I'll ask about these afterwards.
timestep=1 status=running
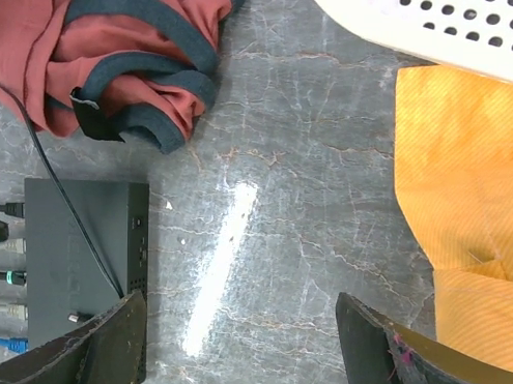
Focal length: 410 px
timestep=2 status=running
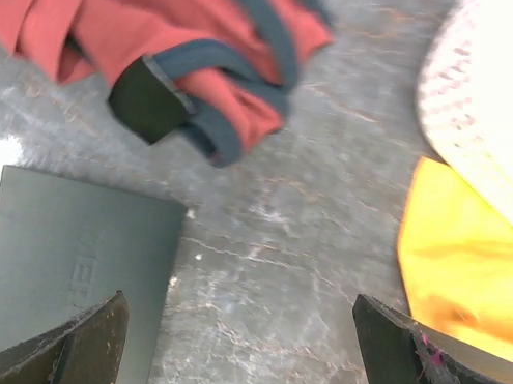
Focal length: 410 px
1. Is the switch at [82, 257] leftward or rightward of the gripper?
left
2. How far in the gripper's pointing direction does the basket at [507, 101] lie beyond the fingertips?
14.2 cm
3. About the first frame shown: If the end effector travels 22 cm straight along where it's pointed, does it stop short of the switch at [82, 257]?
no
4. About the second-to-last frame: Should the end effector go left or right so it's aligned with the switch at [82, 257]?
left
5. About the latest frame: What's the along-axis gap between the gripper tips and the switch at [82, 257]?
6.4 cm
